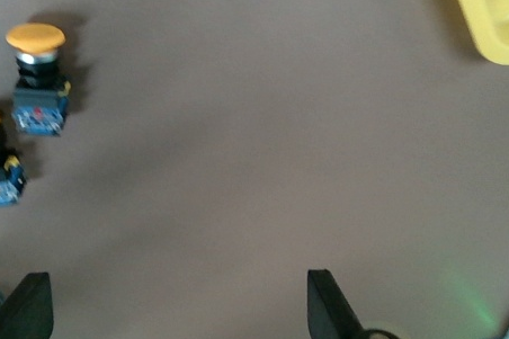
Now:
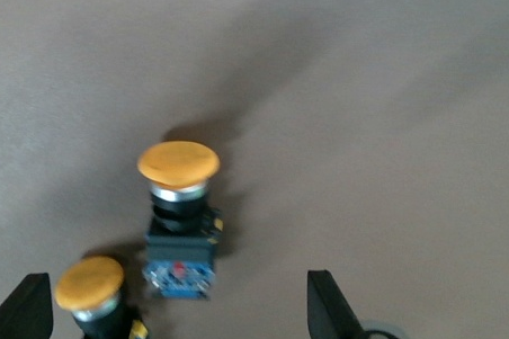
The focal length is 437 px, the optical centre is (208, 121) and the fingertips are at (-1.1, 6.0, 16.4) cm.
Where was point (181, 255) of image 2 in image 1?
[39, 102]
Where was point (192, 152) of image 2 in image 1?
[46, 30]
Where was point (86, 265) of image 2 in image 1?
out of view
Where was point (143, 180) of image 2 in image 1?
[11, 48]
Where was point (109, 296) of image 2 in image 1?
out of view
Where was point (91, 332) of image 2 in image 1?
out of view
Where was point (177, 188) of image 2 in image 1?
[33, 53]
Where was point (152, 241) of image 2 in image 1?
[17, 92]
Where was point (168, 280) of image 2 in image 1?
[30, 121]
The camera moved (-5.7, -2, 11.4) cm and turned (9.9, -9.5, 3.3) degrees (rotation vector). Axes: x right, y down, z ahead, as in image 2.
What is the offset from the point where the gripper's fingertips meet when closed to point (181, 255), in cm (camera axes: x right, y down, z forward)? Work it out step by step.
Same point in image 1: (39, 102)
Lens distortion: small
With the camera's turn undone = (39, 102) rotated by (-9.9, 9.5, -3.3) degrees = (118, 184)
Disparity in y = 184 - 255 = -71 px
Pixels from centre = 184 - 121 = 63 px
Depth = (focal length * move down - pixels from centre * move ahead) / disparity = (437 * (-2) - 63 * 11.4) / (-71) = (-874 - 718.2) / (-71) = -1592.2 / (-71) = 22.4 cm
Right of the camera = (x - centre x) * depth / focal length = (181 - 208) * 22.4 / 437 = -1.4 cm
Down from the camera = (y - centre y) * depth / focal length = (255 - 121) * 22.4 / 437 = 6.9 cm
Offset = (right, down, depth) - fingertips = (-1.4, 6.9, 22.4) - (-1.1, 6.0, 16.4) = (-0.3, 0.9, 6.0) cm
Between the fingers? no
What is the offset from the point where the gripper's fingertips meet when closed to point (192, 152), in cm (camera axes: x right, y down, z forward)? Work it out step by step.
Same point in image 1: (46, 30)
Lens distortion: small
With the camera's turn undone = (46, 30) rotated by (-9.9, 9.5, -3.3) degrees = (124, 116)
Disparity in x = 124 - 192 = -68 px
Pixels from centre = 124 - 208 = -84 px
Depth = (focal length * move right - pixels from centre * move ahead) / disparity = (437 * (-5.7) - (-84) * 11.4) / (-68) = (-2490.9 - (-957.6)) / (-68) = -1533.3 / (-68) = 22.5 cm
Right of the camera = (x - centre x) * depth / focal length = (192 - 208) * 22.5 / 437 = -0.8 cm
Down from the camera = (y - centre y) * depth / focal length = (152 - 121) * 22.5 / 437 = 1.6 cm
Offset = (right, down, depth) - fingertips = (-0.8, 1.6, 22.5) - (-1.1, 6.0, 16.4) = (0.3, -4.4, 6.1) cm
Between the fingers? no
